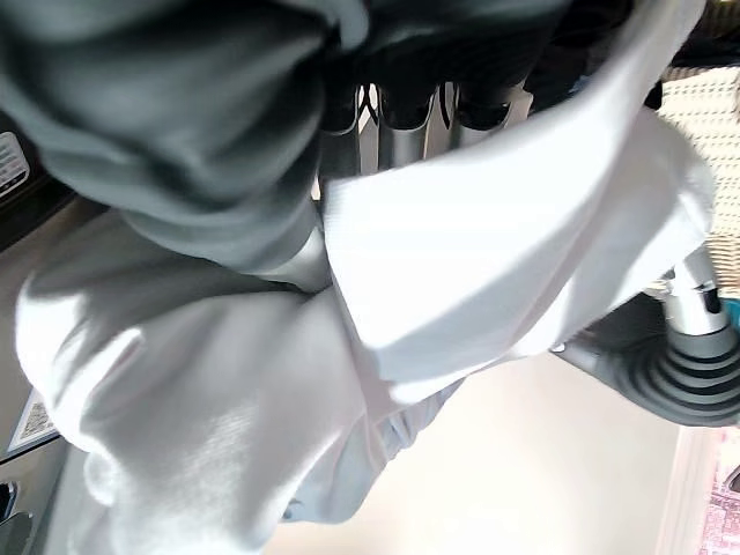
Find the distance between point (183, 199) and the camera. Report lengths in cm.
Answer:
6.2
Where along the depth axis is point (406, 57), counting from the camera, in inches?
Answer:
2.6
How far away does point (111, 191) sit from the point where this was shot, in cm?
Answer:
6.0
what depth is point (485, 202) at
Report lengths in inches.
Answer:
3.2
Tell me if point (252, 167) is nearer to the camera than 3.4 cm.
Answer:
no
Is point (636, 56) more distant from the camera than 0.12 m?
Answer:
no
